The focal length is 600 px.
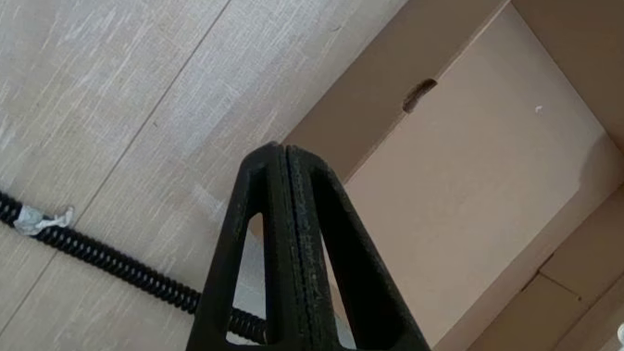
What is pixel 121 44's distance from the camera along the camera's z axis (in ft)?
1.152

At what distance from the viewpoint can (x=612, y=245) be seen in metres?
0.552

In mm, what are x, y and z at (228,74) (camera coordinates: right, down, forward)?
(-56, -66, 389)

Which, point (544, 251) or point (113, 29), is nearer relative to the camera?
point (113, 29)

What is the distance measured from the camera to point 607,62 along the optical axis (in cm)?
47.8

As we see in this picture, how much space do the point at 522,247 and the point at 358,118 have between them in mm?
254

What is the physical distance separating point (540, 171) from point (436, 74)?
0.727 ft

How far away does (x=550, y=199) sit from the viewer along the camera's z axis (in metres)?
0.554

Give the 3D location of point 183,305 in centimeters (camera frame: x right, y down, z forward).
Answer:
(-9.3, 9.2, 41.9)

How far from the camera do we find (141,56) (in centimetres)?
35.9

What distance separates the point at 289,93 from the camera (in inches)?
16.32

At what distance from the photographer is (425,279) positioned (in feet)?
1.688

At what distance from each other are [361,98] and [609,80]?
220 millimetres

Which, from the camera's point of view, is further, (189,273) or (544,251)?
(544,251)

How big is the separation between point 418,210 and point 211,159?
175 mm

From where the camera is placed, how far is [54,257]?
0.375 meters

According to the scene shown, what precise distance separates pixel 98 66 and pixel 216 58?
7.4cm

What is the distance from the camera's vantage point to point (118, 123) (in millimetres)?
366

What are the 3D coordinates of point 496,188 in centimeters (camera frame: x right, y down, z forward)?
(14.8, 1.1, 51.9)

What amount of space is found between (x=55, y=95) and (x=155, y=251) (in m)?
0.127

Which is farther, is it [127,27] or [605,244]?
[605,244]
